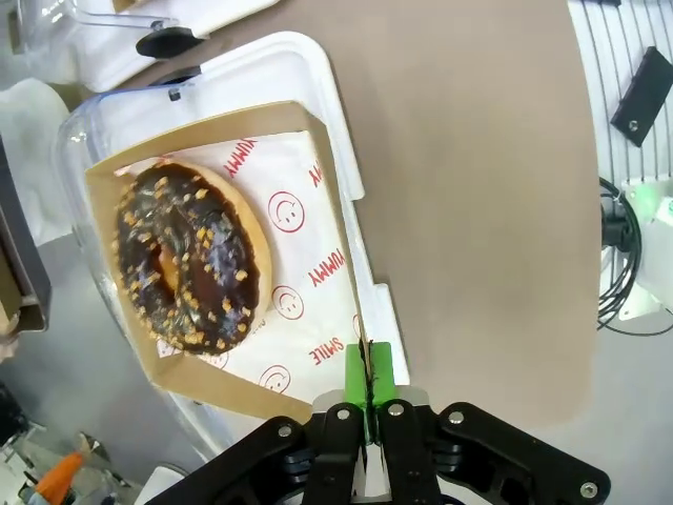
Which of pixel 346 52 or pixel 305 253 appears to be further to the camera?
pixel 346 52

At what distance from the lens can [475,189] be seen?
0.371m

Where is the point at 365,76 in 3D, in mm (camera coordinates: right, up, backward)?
(29, 177, -344)

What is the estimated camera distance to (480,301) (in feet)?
1.385

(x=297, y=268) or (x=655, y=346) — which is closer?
(x=297, y=268)

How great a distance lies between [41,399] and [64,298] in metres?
1.865

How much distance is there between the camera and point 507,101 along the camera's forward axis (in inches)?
12.84

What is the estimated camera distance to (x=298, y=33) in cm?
31.4

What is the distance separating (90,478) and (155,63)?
4.569 metres

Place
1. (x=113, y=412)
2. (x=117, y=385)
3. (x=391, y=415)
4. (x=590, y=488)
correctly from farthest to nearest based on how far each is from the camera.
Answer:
(x=113, y=412), (x=117, y=385), (x=391, y=415), (x=590, y=488)

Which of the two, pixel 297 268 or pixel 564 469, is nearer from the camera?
pixel 564 469

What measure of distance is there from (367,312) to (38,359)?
335.3cm

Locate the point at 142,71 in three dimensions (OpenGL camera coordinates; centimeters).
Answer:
(-22.9, 22.1, -37.4)

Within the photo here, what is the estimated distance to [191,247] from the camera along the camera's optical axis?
14.2cm

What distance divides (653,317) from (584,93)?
46.6 cm

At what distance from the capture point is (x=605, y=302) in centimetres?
49.3

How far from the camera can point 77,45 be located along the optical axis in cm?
35.0

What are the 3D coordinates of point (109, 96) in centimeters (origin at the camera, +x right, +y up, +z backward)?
(-27.2, 19.5, -37.5)

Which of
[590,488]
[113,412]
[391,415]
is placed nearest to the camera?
[590,488]

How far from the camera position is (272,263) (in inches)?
6.20

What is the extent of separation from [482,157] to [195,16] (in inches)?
12.98

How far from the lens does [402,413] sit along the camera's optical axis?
0.342ft

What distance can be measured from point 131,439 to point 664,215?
11.126 ft
